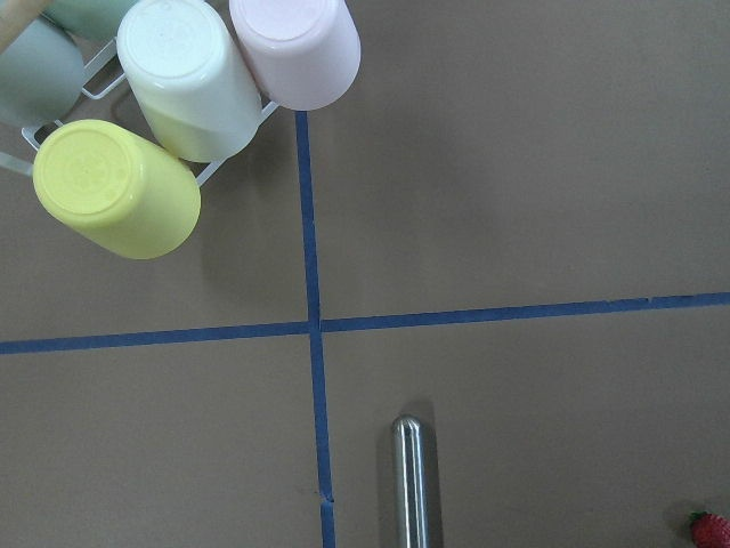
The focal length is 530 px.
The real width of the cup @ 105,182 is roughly 6.0 cm.
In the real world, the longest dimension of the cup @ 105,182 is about 9.7 cm.
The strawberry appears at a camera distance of 39.2 cm.
